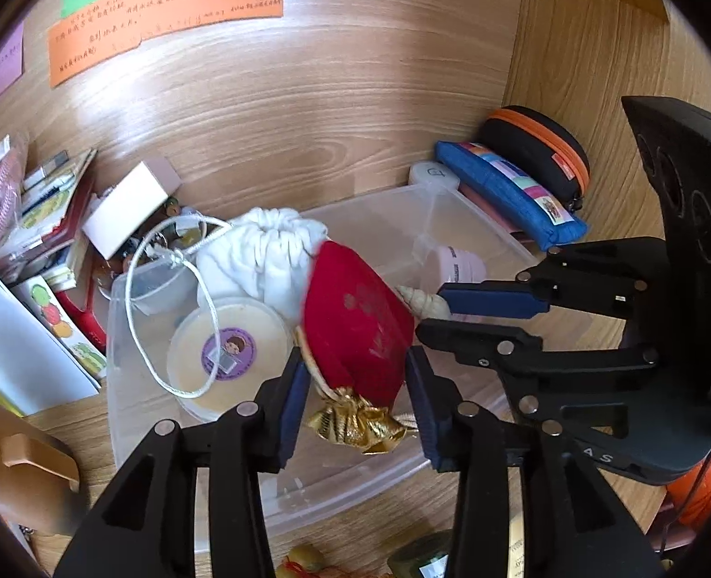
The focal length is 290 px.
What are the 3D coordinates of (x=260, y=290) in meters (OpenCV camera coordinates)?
(-0.047, 0.001, 0.139)

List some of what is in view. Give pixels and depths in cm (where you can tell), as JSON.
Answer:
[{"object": "white drawstring bag", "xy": [261, 260], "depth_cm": 12.9}, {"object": "red velvet pouch", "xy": [359, 326], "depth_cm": 10.8}, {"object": "white carton", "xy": [130, 204], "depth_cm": 14.5}, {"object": "round tub", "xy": [228, 349], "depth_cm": 12.6}, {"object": "beaded charm", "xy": [313, 565]}, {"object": "clear plastic box", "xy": [313, 494]}]

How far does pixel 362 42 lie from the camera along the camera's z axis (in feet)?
0.65

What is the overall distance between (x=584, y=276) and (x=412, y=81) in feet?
0.90

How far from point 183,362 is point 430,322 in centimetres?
12.1

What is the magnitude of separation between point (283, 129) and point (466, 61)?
0.800ft

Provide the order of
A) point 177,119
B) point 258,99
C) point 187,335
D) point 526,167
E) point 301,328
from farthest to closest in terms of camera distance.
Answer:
1. point 526,167
2. point 258,99
3. point 177,119
4. point 187,335
5. point 301,328

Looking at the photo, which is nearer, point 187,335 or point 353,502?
point 353,502

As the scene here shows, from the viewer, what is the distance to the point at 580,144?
0.23 m

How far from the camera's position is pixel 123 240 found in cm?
15.4

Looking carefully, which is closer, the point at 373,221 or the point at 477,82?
the point at 373,221

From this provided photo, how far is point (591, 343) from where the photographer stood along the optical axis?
20.8 centimetres

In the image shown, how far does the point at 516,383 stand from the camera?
0.09 metres

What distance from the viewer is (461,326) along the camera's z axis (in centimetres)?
12.0

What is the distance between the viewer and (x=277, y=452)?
0.07 m

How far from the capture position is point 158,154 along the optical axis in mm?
186

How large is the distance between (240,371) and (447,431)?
92mm

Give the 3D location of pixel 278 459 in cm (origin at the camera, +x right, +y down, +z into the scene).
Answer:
(-2.1, 4.6, 6.5)
